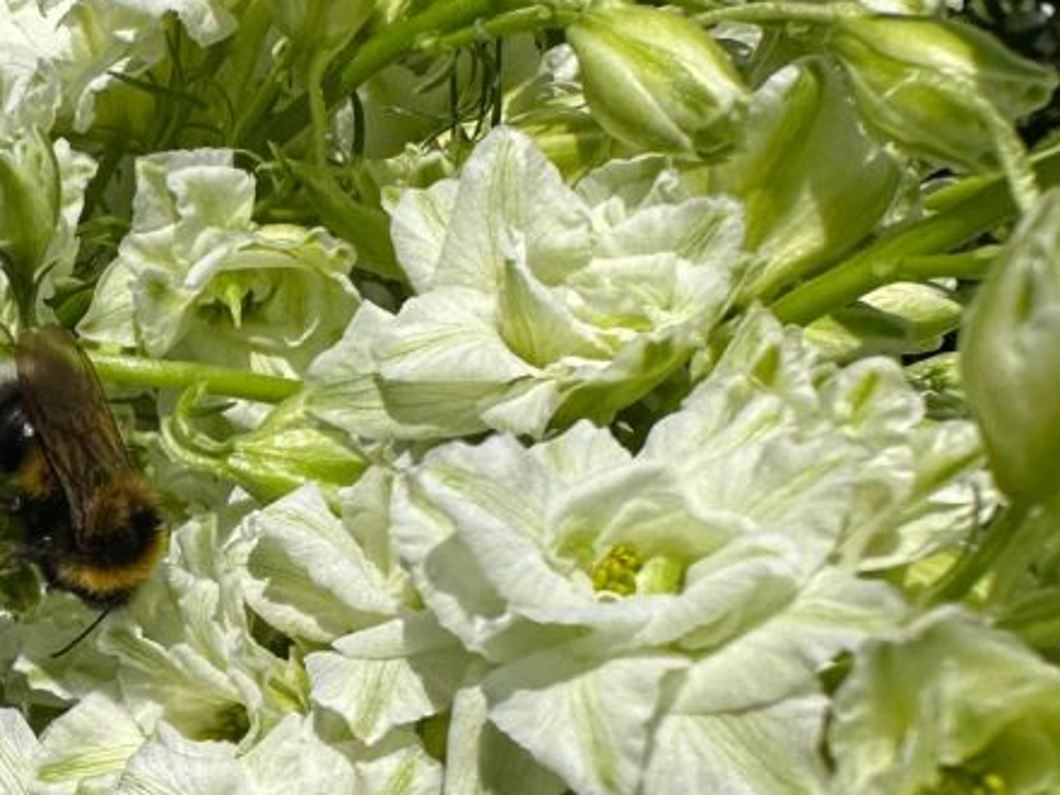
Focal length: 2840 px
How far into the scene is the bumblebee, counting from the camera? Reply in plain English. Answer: About 21.8 centimeters.
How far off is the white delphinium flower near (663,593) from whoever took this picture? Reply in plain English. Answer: Its depth is about 18.8 centimeters.
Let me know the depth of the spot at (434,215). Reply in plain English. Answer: Around 21.0 centimeters.
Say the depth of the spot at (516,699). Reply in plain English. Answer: 18.2 centimeters from the camera.
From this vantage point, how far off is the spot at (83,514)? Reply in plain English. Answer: Depth: 21.8 centimeters.
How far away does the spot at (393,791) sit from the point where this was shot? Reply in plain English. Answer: It's roughly 19.9 centimeters from the lens.
